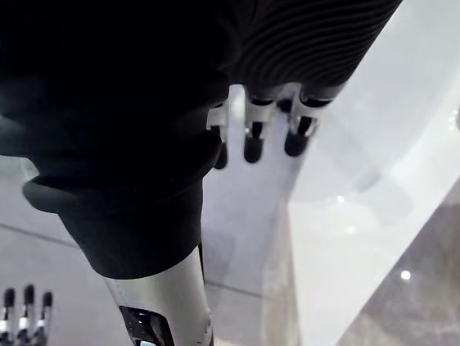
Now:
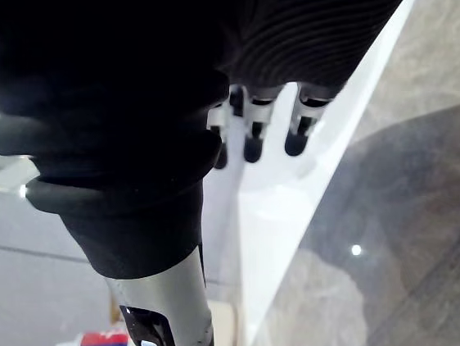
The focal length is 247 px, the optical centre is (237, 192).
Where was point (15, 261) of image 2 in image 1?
[72, 253]
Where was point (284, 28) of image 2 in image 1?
on the gripper
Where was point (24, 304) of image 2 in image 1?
[76, 296]
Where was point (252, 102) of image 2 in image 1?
on the gripper
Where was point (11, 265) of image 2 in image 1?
[69, 257]
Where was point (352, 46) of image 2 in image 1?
on the gripper
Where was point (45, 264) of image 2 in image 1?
hidden
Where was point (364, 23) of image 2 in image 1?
on the gripper
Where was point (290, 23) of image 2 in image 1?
on the gripper
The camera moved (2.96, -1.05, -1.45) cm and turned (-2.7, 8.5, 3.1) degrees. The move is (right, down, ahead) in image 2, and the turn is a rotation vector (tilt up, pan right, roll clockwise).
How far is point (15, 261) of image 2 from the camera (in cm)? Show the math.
Same point in image 1: (72, 253)
Lens distortion: small
With the camera's turn undone = (72, 253) rotated by (2.7, -8.5, -3.1) degrees = (19, 258)
Parallax in x = 19 - 15 = 4 px, too small to triangulate
Estimated depth ~ 66.9 cm
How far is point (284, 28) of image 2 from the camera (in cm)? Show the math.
Same point in image 1: it moves with the camera, so can't triangulate
Estimated depth ~ 6.0 cm
